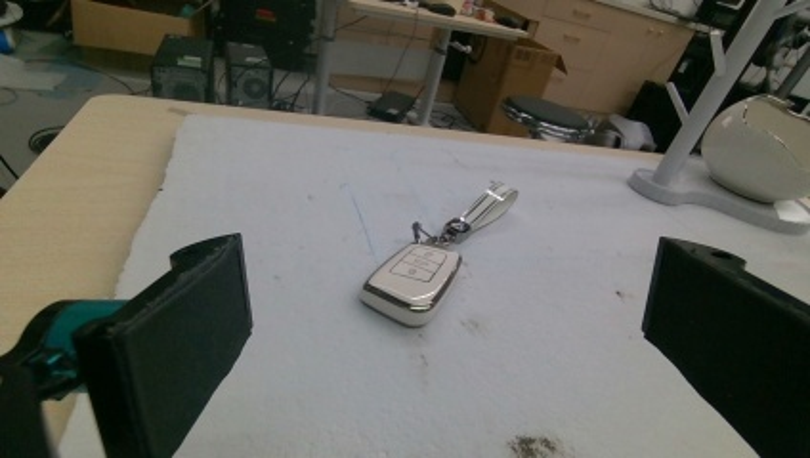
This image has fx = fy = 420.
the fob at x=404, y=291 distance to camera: 222 millimetres.
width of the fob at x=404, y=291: 38 millimetres.
